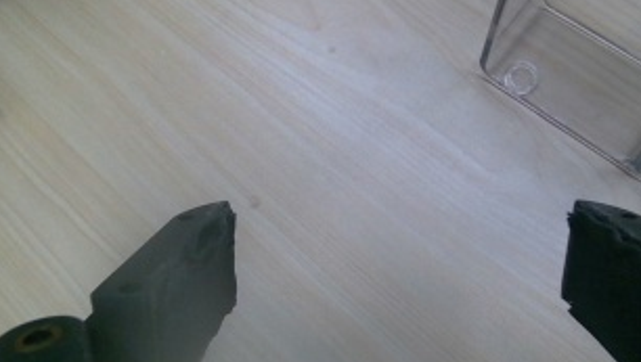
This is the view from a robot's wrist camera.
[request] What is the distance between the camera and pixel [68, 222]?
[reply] 0.245 metres
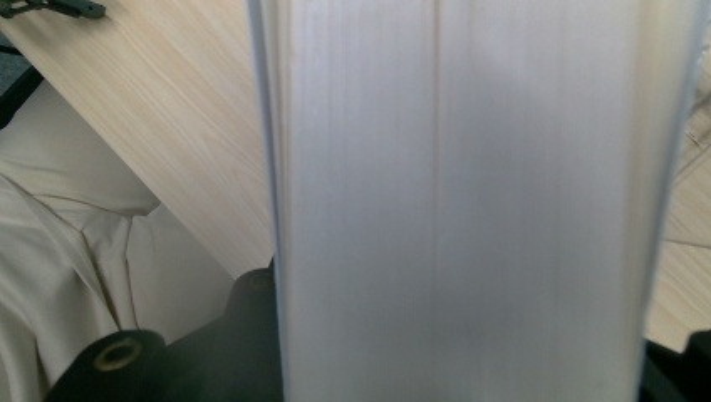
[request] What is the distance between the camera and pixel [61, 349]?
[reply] 0.350 metres
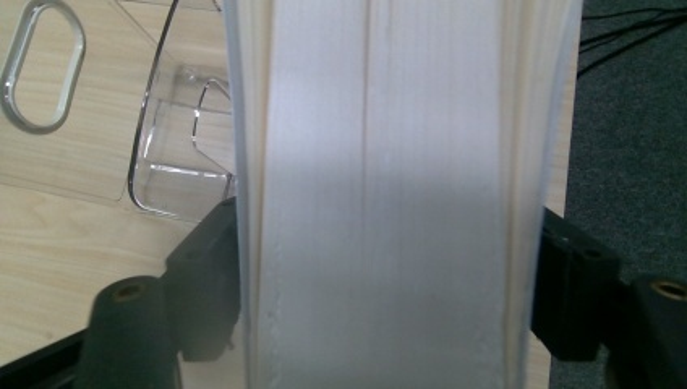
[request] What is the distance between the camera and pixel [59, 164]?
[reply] 0.316 metres
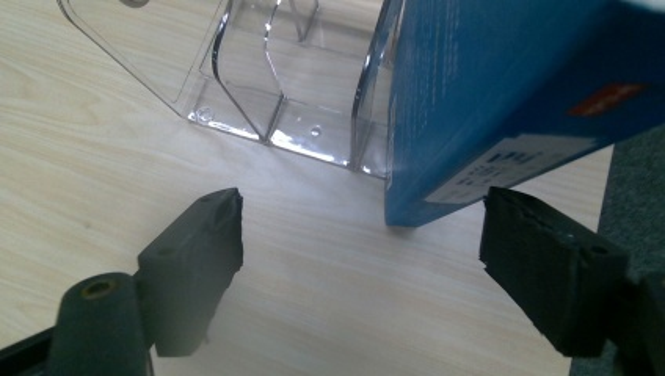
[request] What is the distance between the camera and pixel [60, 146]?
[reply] 0.307 metres
